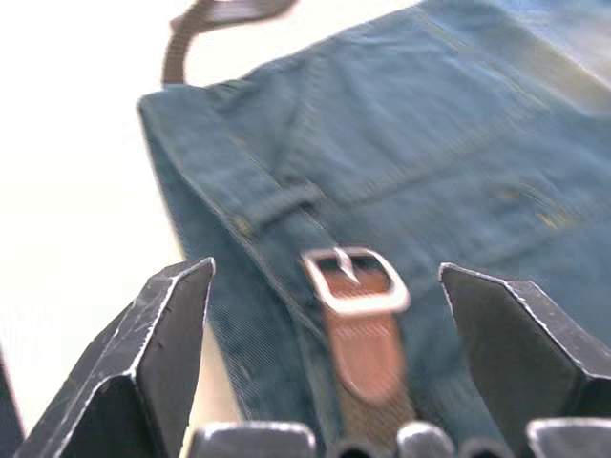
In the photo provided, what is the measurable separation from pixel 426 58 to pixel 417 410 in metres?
0.253

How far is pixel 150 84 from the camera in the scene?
285 millimetres

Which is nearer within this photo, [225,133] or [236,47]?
[225,133]

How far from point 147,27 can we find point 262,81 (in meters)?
0.134

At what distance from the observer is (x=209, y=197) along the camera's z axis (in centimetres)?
20.6

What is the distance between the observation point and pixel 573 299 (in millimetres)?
191

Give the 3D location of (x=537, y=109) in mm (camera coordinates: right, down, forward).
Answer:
(166, -85, 266)

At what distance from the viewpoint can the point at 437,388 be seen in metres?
0.172

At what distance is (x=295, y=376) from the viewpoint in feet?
0.553

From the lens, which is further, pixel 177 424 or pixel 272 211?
pixel 272 211

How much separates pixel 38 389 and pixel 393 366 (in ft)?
0.534

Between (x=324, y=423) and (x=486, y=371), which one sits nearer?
(x=486, y=371)

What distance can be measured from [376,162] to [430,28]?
160 mm

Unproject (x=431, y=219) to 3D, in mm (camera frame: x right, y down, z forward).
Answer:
(72, -5, 215)

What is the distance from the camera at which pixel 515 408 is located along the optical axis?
74 mm

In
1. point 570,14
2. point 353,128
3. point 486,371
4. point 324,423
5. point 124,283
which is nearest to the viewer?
point 486,371

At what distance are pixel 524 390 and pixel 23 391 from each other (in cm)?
20.5

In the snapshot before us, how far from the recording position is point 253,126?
24.8cm

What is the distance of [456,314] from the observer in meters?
0.099

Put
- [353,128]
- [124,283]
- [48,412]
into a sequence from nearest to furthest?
[48,412] → [124,283] → [353,128]

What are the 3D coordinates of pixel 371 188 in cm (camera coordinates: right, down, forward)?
(4.0, -2.4, 22.6)

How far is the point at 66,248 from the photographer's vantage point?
0.212 m

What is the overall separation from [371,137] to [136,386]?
220 mm
